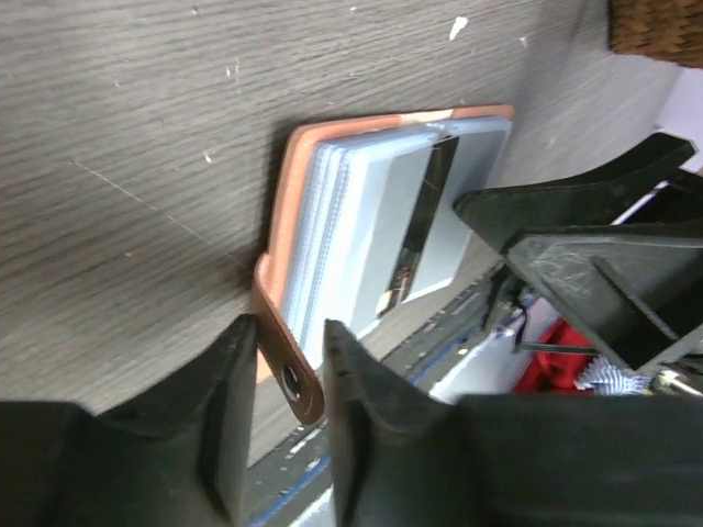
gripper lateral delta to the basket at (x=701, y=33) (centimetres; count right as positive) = +21.9
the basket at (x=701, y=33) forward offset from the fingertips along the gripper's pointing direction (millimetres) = 174
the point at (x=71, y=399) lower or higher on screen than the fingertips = lower
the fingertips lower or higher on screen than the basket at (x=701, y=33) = lower
